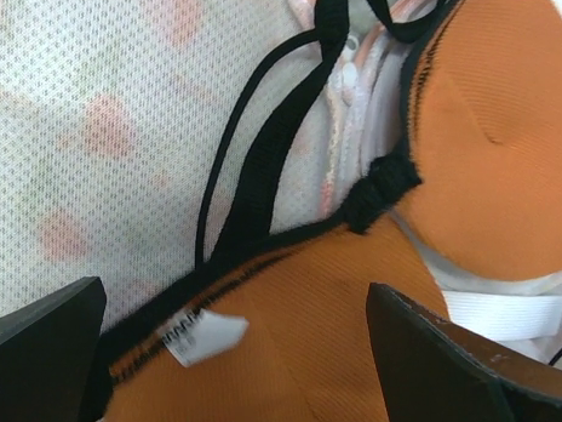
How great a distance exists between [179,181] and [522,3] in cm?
15.6

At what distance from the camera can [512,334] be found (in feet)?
0.78

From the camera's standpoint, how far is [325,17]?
0.637ft

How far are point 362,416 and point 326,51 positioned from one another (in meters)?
0.14

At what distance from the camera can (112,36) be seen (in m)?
0.17

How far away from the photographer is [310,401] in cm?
16.4

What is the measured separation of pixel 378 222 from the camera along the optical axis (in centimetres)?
18.1

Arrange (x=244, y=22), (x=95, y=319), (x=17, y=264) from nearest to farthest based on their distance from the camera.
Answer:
(x=95, y=319) < (x=17, y=264) < (x=244, y=22)

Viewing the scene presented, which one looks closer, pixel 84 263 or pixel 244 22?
pixel 84 263

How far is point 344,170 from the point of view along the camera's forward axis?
201mm

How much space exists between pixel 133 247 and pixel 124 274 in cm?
1.1

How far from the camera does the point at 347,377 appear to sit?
167 mm

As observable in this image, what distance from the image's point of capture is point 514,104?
207 mm

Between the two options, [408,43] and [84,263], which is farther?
[408,43]

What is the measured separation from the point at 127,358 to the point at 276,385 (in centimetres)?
5.1

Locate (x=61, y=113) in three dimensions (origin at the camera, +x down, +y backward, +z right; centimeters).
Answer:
(-3.5, -16.9, -8.0)

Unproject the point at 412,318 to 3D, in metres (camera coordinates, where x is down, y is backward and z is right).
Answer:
(0.025, -0.111, 0.030)

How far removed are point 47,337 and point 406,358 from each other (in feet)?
0.28

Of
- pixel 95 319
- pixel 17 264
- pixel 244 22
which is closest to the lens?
pixel 95 319

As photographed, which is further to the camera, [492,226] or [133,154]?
[492,226]

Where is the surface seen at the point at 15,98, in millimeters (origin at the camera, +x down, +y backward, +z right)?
(-39, -162, -93)

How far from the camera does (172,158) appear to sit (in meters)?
0.18

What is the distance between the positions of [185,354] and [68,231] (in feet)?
0.21
